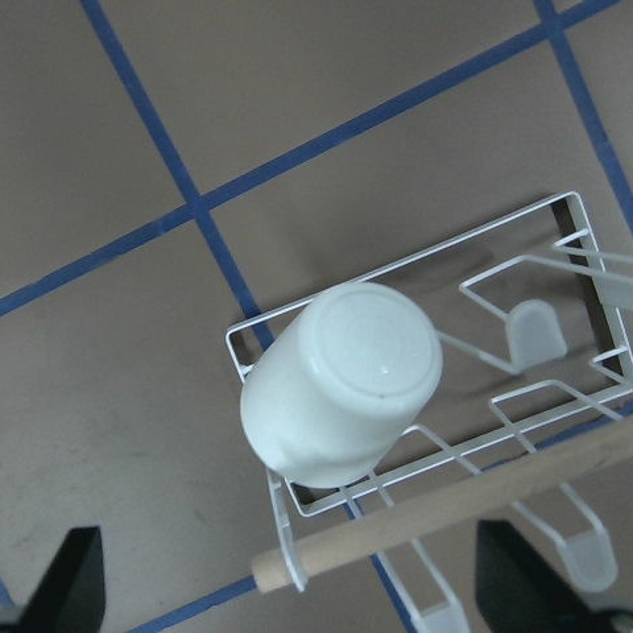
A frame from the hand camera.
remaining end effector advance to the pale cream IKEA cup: 66 mm
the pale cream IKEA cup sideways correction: 28 mm right
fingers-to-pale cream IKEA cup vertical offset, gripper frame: 30 mm up
